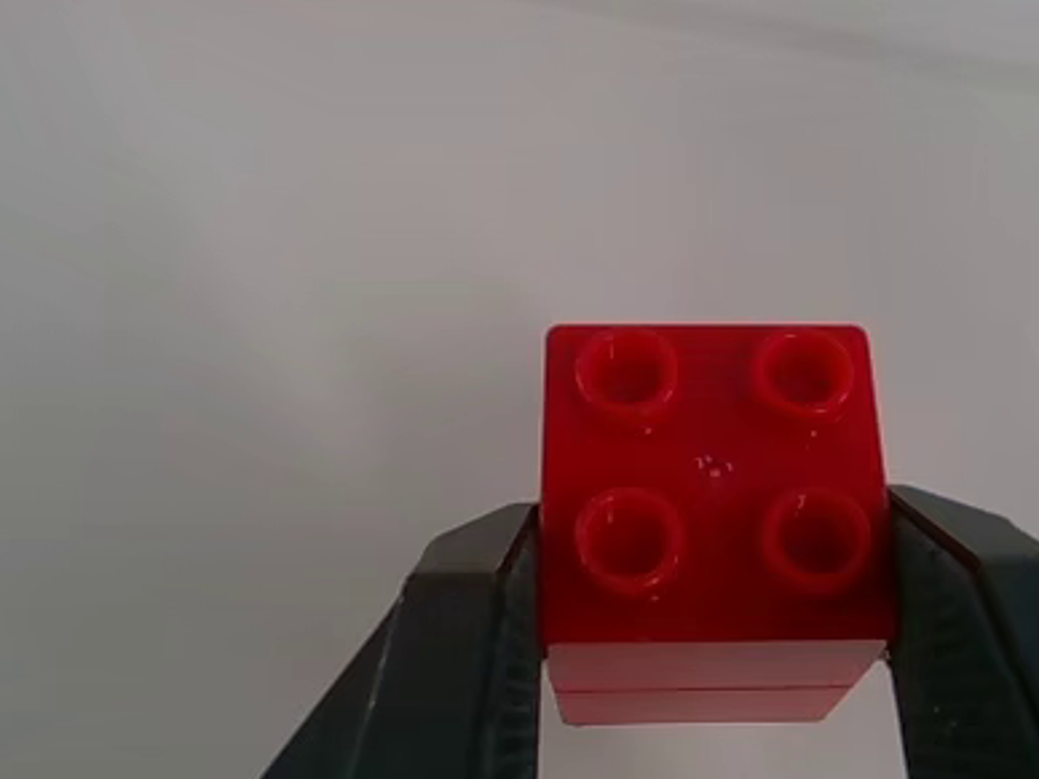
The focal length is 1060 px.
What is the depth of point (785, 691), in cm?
10.6
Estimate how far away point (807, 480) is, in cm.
9.3
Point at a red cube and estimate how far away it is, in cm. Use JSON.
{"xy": [716, 526], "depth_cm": 9.1}
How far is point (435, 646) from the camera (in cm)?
7.0
